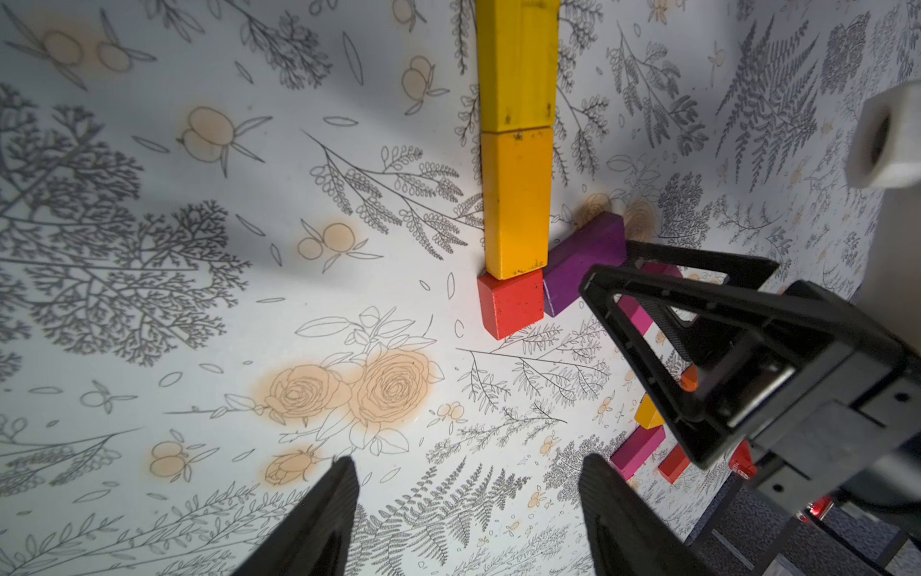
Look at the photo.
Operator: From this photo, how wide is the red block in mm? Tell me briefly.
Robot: Around 33 millimetres, I'd say.
